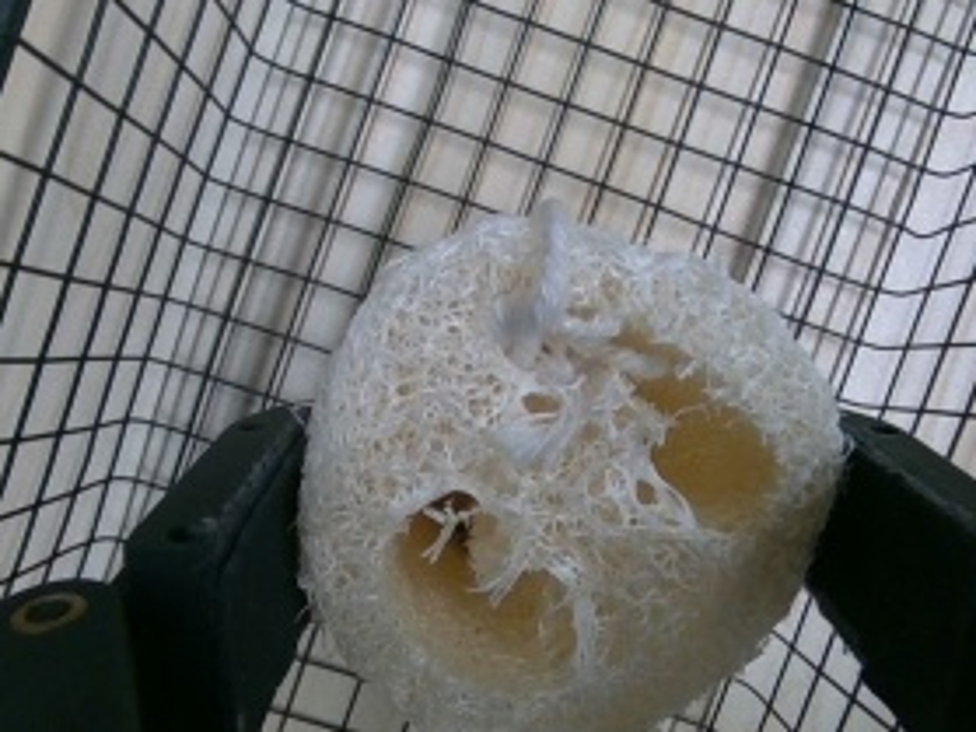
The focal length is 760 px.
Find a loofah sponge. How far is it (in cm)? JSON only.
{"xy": [575, 457], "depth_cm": 7.7}
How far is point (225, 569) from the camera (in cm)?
6.8
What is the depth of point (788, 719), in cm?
17.0
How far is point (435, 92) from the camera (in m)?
0.159
